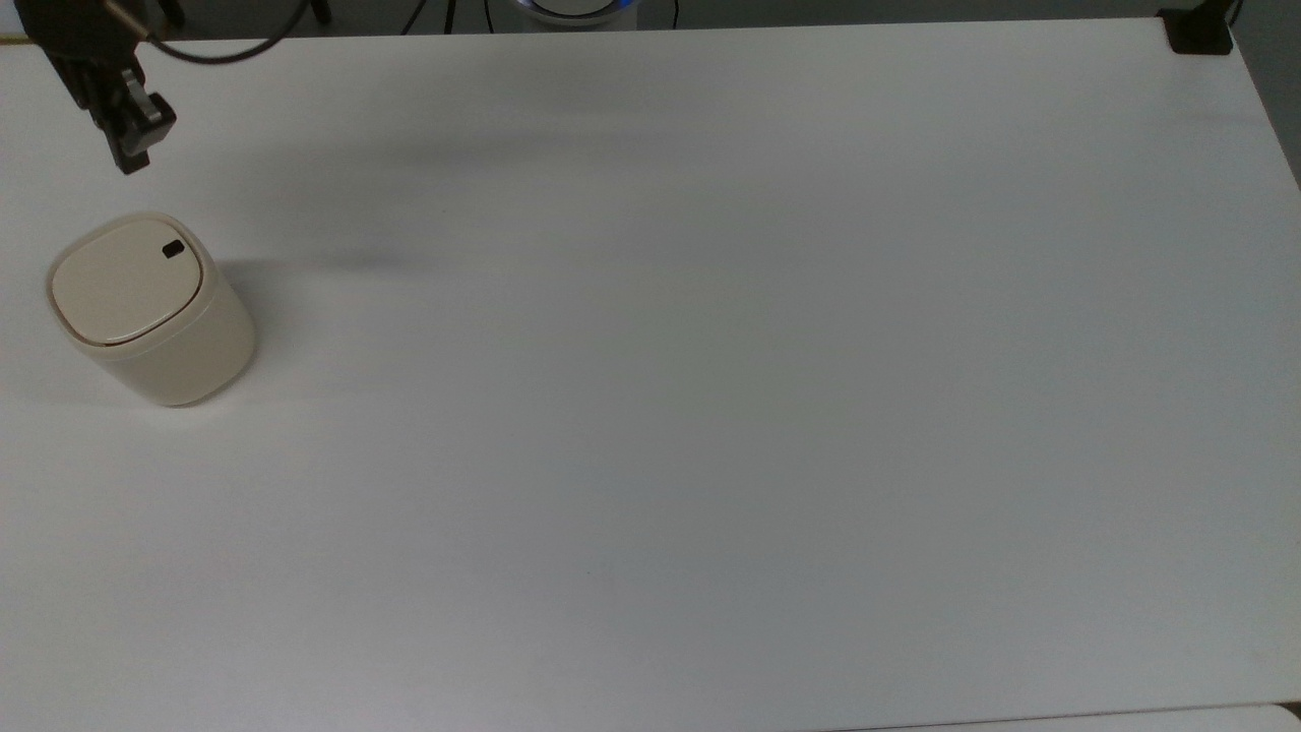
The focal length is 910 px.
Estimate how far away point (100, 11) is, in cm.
56.7
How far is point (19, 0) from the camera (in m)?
0.56
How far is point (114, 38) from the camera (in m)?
0.58
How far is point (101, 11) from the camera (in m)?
0.57
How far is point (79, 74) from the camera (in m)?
0.61
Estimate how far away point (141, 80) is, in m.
0.62
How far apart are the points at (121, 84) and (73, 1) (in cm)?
6.3
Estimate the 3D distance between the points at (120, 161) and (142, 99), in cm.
9.5
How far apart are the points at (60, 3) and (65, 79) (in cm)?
12.5
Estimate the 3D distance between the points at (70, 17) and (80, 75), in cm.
6.1
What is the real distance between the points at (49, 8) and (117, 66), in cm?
5.2
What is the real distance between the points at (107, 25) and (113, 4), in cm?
1.4
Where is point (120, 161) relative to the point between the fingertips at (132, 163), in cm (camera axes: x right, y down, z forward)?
0.1, 0.2, -1.8
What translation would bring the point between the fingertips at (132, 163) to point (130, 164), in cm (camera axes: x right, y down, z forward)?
0.8, 0.5, -1.7
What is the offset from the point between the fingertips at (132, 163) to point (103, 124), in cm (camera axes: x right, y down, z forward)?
0.1, -1.9, -4.0
